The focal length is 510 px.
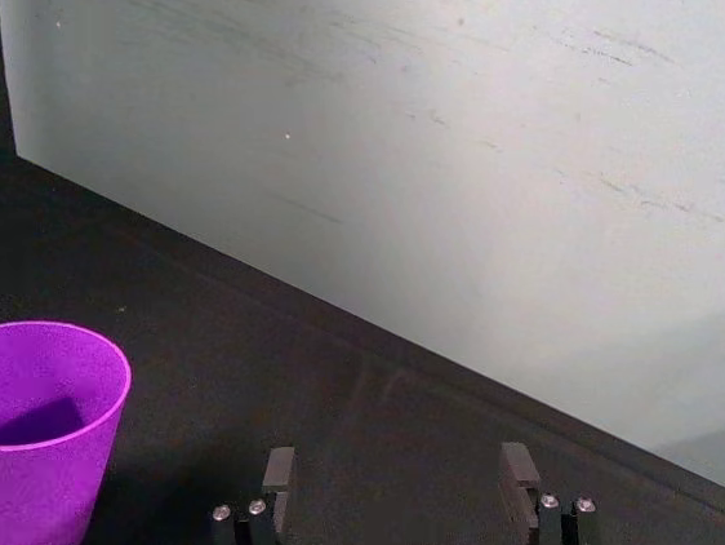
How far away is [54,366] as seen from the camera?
0.209 meters

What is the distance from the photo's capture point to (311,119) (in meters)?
0.693

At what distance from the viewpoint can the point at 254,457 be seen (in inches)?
11.14

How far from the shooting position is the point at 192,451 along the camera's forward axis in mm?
275

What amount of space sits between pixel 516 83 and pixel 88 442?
58.2 cm

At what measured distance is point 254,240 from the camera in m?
0.794

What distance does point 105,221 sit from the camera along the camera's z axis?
432mm

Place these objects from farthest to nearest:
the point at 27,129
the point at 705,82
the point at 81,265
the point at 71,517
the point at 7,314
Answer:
the point at 27,129 > the point at 705,82 > the point at 81,265 > the point at 7,314 > the point at 71,517

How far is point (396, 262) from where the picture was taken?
0.731m

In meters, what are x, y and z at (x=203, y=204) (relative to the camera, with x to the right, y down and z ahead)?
(-0.251, -0.107, 0.800)

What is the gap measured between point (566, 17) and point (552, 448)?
46.5 centimetres

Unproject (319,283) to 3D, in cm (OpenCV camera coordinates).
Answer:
(-6.6, 1.7, 78.4)

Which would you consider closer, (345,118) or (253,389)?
(253,389)

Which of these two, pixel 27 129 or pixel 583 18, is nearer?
pixel 583 18

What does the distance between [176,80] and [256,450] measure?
0.624 m

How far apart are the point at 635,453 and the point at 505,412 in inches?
4.02

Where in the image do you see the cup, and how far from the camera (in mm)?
(27, 450), 154 mm

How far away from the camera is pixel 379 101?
656 mm
